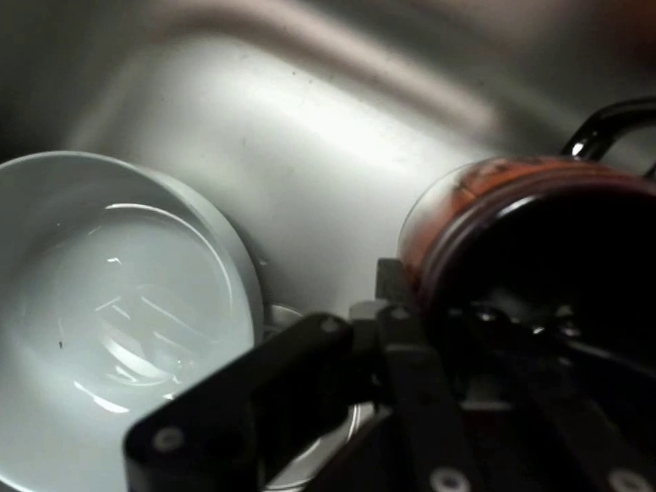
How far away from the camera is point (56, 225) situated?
290mm

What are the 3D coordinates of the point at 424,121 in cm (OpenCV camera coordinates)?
(5.0, -6.5, 26.4)

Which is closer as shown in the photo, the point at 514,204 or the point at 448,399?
the point at 448,399

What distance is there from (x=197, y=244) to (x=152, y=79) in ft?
0.319

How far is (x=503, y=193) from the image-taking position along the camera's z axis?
14.6 centimetres

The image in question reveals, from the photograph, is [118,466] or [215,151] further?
[215,151]

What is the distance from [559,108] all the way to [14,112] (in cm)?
29.4

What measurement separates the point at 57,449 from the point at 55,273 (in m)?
0.100

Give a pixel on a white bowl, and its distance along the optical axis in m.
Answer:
(76, 307), 0.299 m

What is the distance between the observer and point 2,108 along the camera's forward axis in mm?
274

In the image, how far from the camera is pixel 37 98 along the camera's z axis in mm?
282

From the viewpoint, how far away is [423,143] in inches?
10.44

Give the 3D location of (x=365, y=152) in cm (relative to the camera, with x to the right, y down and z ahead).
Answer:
(2.0, -5.1, 27.1)

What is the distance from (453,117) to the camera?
0.859 feet

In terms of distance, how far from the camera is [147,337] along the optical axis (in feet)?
0.964

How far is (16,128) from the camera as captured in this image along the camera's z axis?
0.281 metres

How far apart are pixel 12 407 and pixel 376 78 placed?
10.50 inches

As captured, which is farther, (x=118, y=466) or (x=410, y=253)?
(x=410, y=253)
